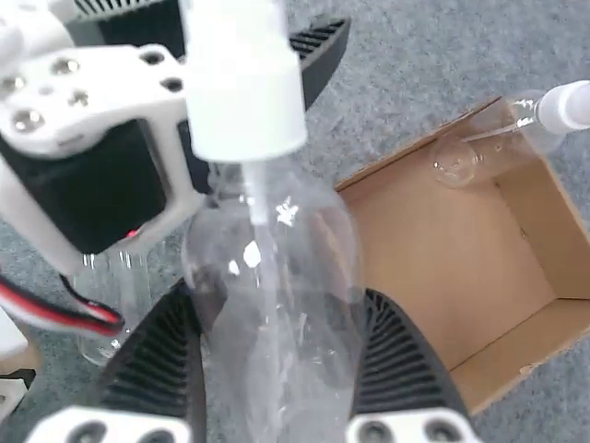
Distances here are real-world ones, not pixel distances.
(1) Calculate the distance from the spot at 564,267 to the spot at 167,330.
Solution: Roughly 327 mm
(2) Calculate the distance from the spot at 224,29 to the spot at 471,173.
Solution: Roughly 272 mm
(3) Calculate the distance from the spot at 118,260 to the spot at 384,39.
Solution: Roughly 270 mm
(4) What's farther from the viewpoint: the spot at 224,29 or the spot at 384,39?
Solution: The spot at 384,39
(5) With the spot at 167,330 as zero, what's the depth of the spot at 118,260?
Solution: Roughly 177 mm
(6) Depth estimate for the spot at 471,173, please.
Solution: Roughly 322 mm
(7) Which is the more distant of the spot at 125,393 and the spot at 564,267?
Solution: The spot at 564,267
